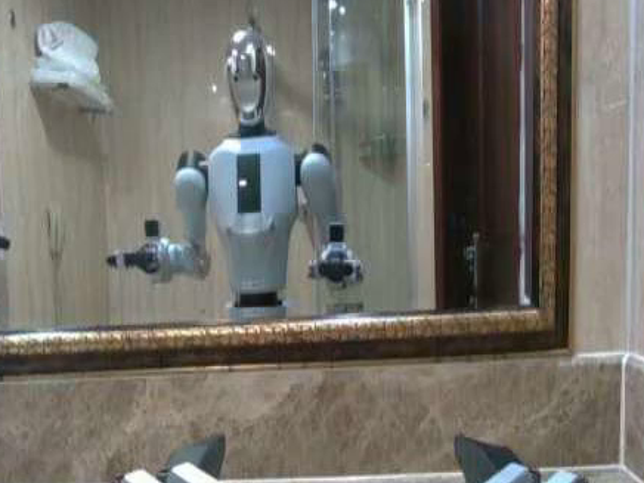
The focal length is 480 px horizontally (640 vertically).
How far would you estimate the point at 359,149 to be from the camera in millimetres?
2662

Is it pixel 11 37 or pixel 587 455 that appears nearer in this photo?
pixel 587 455

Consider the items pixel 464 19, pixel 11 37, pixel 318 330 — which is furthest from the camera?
pixel 11 37

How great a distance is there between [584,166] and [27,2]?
258.8cm

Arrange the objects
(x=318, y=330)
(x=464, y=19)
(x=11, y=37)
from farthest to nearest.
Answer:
(x=11, y=37), (x=464, y=19), (x=318, y=330)

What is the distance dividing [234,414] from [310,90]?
238.5cm

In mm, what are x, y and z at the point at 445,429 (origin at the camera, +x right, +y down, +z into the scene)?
(178, 204, 680)

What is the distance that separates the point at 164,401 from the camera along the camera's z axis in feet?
2.268

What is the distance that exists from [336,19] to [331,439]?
217.2 cm

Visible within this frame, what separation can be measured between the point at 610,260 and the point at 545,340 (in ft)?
0.417

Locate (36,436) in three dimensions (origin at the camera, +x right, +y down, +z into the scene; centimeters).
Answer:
(-43.1, 22.0, 69.5)

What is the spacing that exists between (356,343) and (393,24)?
6.960ft

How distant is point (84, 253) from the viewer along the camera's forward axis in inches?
109.00

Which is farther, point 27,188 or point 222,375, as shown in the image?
point 27,188

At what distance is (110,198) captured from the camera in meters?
3.004

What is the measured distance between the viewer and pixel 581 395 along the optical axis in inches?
26.62

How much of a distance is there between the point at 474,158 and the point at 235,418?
1295mm

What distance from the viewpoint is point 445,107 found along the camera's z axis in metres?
1.741

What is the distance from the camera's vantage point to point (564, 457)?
0.674 m

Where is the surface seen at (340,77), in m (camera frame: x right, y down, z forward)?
(0.097, -0.662, 2.664)

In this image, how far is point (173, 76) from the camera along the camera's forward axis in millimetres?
3049

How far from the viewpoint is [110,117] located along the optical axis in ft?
9.943
